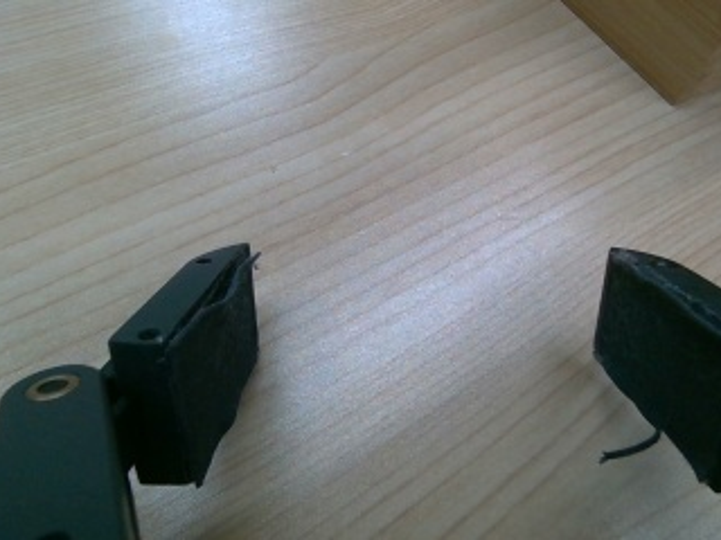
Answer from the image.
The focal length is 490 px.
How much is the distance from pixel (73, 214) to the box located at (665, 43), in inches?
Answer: About 6.7 inches apart.
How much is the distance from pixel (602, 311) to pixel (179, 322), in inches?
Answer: About 2.9 inches apart.
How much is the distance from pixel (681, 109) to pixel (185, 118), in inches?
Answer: About 5.8 inches apart.
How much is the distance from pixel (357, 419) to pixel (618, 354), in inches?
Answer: About 2.0 inches apart.
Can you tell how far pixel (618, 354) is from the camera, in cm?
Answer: Roughly 8.5 centimetres.
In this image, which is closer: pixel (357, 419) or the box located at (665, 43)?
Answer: I'd say pixel (357, 419).
